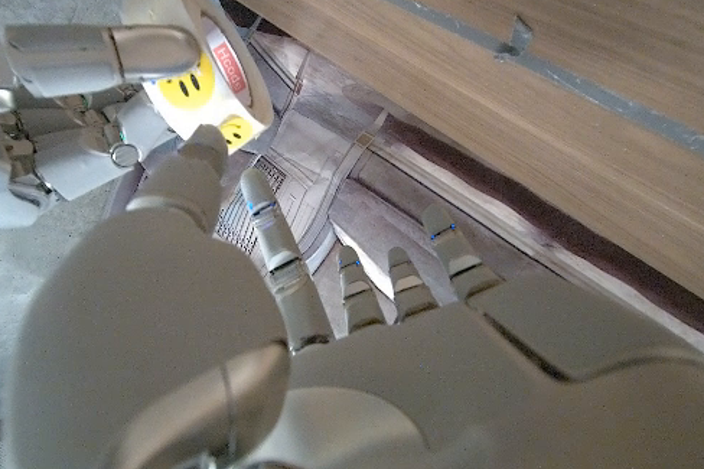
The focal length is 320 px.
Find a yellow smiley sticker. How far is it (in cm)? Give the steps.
Position in the image: (186, 91)
Edge pixels: (168, 101), (212, 74)
Size in the image = sqrt((212 - 168)**2 + (101 - 74)**2) = 52 px
Real size ~ 2.3 cm
Distance = focal length * real size / size in the image = 320 * 2.3 / 52 = 14.2 cm
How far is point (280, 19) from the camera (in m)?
0.57
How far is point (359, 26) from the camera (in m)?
0.36
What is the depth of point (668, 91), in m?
0.17
